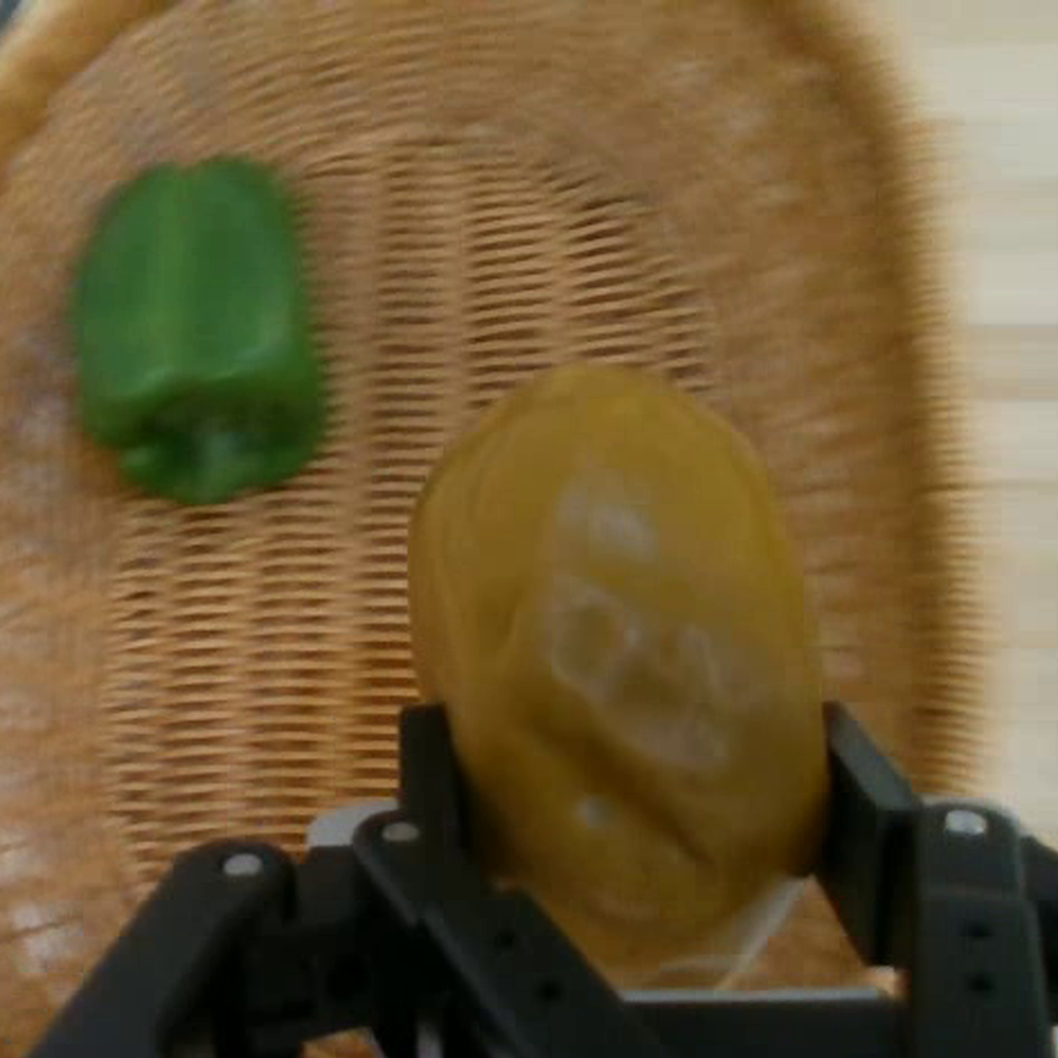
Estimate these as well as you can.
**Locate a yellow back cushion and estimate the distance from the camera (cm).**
Not in view.

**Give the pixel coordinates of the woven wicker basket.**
<392, 631>

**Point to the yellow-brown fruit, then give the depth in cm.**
<617, 640>, 15.3 cm

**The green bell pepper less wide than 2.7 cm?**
No.

